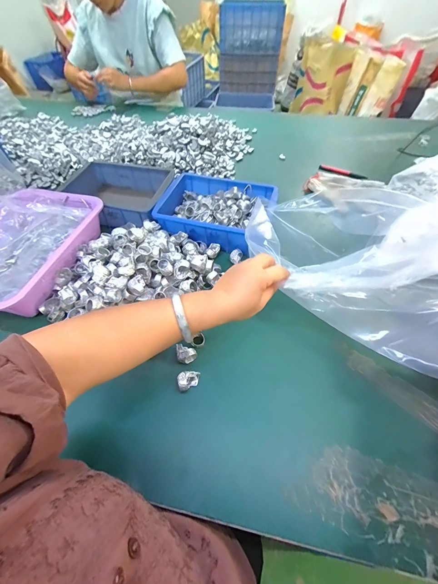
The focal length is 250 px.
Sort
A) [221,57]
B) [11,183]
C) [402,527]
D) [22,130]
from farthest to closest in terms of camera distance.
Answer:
[221,57], [22,130], [11,183], [402,527]

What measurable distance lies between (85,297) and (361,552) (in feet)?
1.65

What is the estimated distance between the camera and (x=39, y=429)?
0.645 ft

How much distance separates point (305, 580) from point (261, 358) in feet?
2.81

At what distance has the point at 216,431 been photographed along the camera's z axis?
357 millimetres

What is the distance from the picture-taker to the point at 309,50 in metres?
1.85

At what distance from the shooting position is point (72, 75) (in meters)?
1.22

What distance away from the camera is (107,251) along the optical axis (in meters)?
0.46

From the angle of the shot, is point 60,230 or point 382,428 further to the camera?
point 60,230

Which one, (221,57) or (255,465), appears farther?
(221,57)

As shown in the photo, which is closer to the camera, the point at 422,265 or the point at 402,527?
the point at 402,527

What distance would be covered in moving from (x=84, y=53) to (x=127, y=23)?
0.26m

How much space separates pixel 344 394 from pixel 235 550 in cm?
27.3

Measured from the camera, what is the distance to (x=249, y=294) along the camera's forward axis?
0.33 metres

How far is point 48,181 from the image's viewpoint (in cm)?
73.5

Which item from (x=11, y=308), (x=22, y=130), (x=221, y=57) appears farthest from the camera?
(x=221, y=57)

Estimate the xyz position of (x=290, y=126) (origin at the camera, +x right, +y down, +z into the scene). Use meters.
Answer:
(0.247, -0.574, 0.881)

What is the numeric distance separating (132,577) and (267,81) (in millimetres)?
2880

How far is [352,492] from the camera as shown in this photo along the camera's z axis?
12.07 inches

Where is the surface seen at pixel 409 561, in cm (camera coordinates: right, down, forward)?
(20.3, 28.8, 27.1)

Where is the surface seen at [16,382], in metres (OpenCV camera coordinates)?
(-0.161, 0.072, 0.202)

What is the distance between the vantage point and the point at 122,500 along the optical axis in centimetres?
21.5

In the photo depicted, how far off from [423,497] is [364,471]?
2.49 inches
